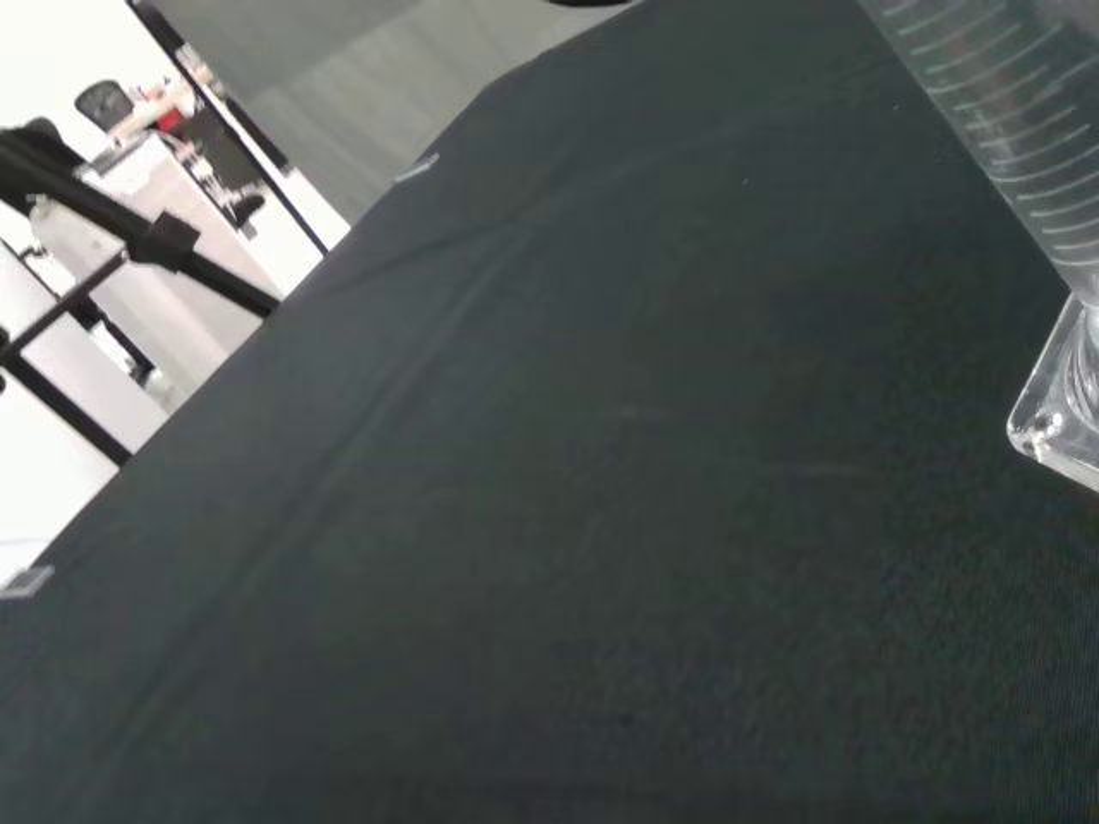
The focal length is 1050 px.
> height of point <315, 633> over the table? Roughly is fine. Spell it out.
zero centimetres
